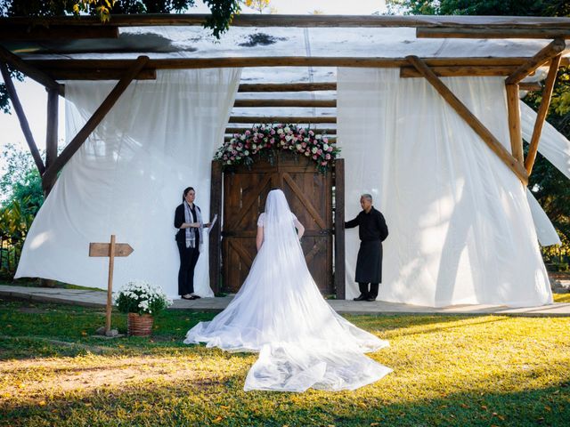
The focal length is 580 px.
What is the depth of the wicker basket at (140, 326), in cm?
610.9
